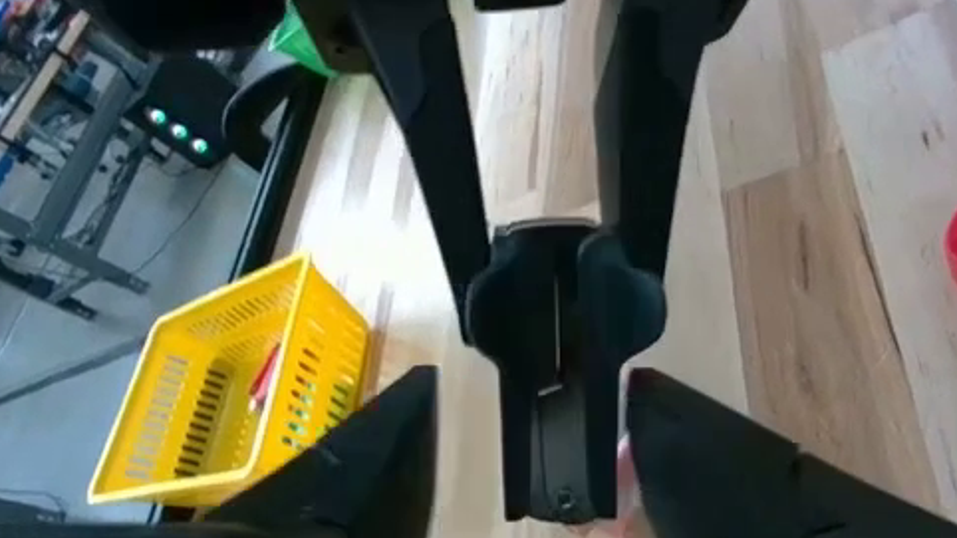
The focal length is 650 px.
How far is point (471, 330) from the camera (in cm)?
10.4
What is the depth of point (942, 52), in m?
0.22
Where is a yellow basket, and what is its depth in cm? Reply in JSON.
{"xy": [193, 447], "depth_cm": 38.6}
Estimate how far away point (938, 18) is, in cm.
22.3
